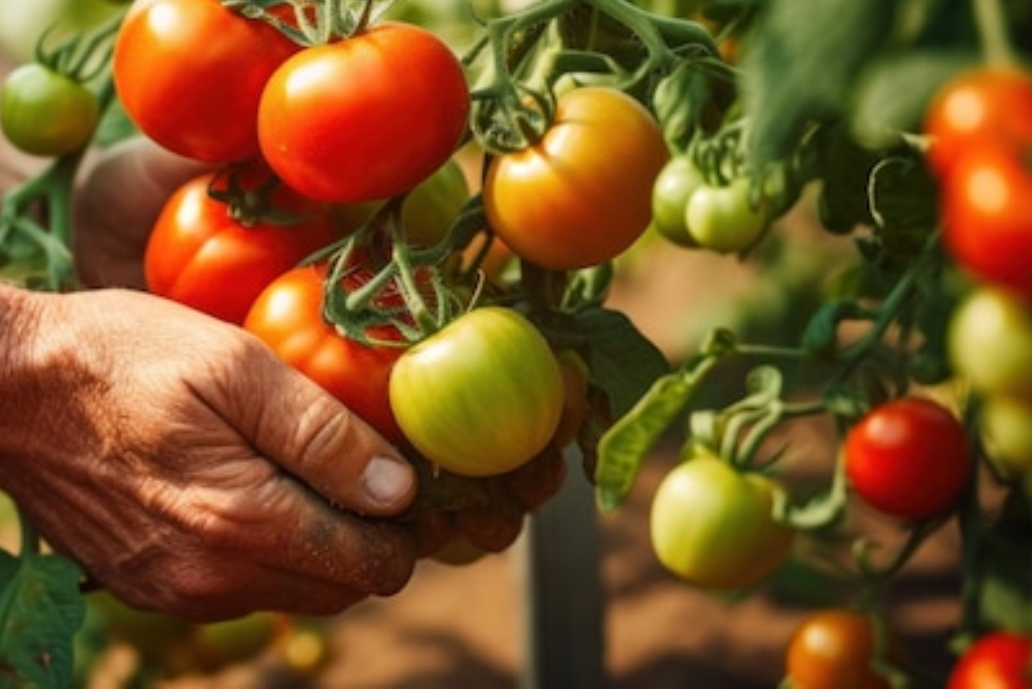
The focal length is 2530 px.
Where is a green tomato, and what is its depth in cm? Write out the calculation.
Pixel: (478, 393)
Edges: (398, 421), (555, 365)
Size in the image = sqrt((555 - 398)^2 + (421 - 365)^2) = 167 px
Physical size: about 5.5 cm
Distance = focal length * physical size / size in the image = 2530 * 5.5 / 167 = 83.3 cm
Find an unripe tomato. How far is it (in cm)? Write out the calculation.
Pixel: (579, 181)
Edges: (512, 249), (648, 112)
Size in the image = sqrt((648 - 512)^2 + (249 - 112)^2) = 193 px
Physical size: about 6.4 cm
Distance = focal length * physical size / size in the image = 2530 * 6.4 / 193 = 83.9 cm
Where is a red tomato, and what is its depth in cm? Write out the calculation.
Pixel: (365, 114)
Edges: (261, 150), (465, 76)
Size in the image = sqrt((465 - 261)^2 + (150 - 76)^2) = 217 px
Physical size: about 7.2 cm
Distance = focal length * physical size / size in the image = 2530 * 7.2 / 217 = 83.9 cm
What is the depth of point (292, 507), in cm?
91.5
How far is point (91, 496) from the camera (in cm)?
96.9
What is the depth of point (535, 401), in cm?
83.5
